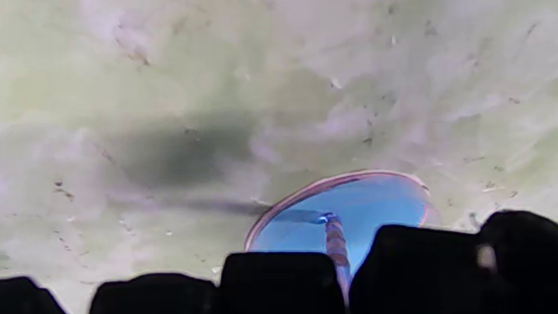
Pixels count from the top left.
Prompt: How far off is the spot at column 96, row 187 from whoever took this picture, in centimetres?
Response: about 14.8 centimetres

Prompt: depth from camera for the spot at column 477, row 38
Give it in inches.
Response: about 5.8 inches

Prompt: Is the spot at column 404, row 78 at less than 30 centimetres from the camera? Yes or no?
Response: yes

